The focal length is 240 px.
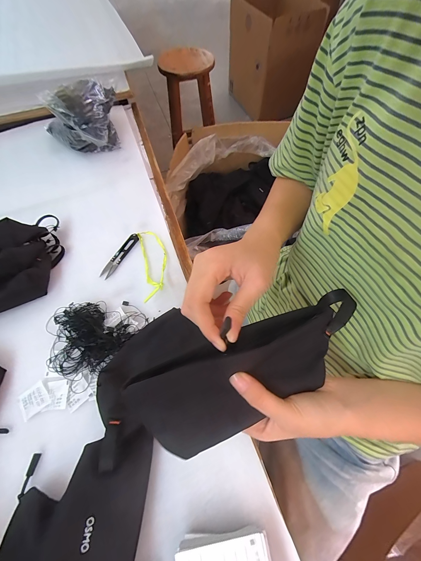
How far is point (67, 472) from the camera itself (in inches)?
11.93

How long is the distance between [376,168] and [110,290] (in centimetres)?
40.2

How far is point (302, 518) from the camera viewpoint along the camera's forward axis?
0.333 m

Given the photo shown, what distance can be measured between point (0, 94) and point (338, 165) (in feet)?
2.698

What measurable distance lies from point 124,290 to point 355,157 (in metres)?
0.372

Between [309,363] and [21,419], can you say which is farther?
[21,419]

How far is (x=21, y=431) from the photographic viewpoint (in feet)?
1.063

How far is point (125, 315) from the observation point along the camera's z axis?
379 mm

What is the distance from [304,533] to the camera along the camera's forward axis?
329 millimetres

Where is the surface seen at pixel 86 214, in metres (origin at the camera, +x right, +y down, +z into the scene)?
(-0.265, -0.142, 0.507)

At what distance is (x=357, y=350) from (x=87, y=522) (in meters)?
0.338

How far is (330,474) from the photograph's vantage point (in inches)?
13.06

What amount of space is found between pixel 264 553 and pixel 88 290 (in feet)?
1.365

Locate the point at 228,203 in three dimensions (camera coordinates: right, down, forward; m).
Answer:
(0.078, -0.340, 1.040)

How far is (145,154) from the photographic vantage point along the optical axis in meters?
0.605

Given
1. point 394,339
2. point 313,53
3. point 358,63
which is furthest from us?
point 313,53

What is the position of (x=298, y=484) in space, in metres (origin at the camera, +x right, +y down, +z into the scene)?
(0.128, 0.296, 0.343)

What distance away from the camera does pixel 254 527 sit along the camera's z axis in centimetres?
27.1

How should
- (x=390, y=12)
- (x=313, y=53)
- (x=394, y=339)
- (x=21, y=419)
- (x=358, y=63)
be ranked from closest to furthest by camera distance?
(x=390, y=12)
(x=358, y=63)
(x=394, y=339)
(x=21, y=419)
(x=313, y=53)

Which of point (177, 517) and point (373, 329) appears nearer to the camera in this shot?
point (373, 329)

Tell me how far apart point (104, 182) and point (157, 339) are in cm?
39.4

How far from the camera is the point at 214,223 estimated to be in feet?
3.297

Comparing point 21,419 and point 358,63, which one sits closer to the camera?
point 358,63
